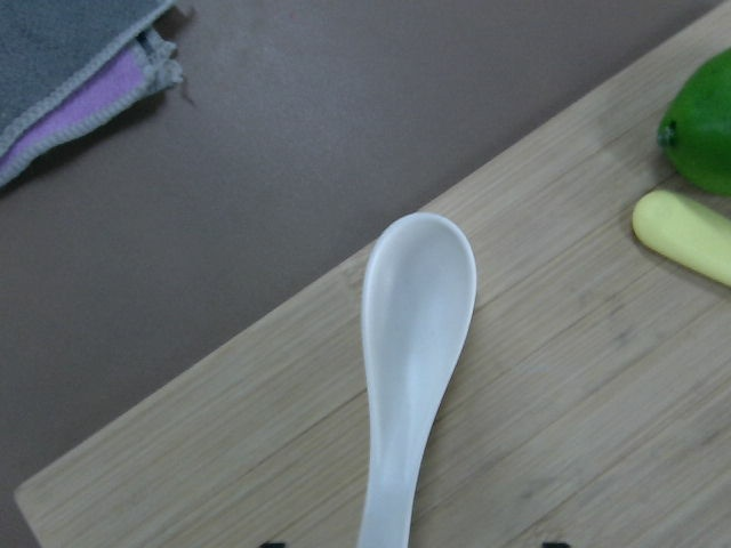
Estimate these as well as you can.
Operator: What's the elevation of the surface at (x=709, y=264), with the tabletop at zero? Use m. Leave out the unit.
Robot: 0.022
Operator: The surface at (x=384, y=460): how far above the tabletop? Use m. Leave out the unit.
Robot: 0.029
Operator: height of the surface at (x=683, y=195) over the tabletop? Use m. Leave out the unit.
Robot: 0.022
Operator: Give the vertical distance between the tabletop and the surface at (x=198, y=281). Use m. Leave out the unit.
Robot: 0.000
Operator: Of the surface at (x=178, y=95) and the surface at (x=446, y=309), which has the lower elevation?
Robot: surface at (x=178, y=95)
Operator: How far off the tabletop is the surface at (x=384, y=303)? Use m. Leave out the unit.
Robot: 0.026
